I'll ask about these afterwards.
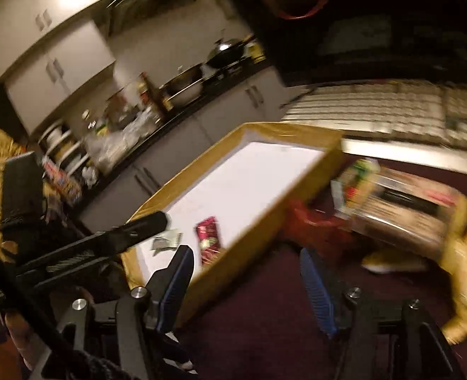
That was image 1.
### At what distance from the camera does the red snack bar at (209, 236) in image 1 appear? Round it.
Approximately 27 centimeters.

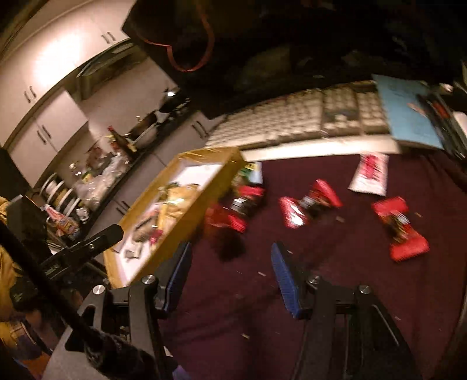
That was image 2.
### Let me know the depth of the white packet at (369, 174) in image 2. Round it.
Approximately 16 centimeters.

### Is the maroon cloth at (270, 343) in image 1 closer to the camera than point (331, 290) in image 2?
No.

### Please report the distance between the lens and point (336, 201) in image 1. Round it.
Approximately 22 centimeters.

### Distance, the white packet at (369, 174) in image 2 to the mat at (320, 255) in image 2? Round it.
Approximately 11 centimeters.

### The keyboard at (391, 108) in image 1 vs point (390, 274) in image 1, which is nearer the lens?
Point (390, 274) in image 1.

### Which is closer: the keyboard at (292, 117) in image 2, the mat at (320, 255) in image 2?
The mat.

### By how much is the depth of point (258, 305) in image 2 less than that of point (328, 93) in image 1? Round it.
20 centimeters.

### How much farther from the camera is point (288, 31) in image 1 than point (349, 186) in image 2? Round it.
17 centimeters.

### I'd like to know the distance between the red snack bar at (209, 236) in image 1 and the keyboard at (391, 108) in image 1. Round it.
Approximately 31 centimeters.

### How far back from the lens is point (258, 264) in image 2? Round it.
Approximately 18 centimeters.

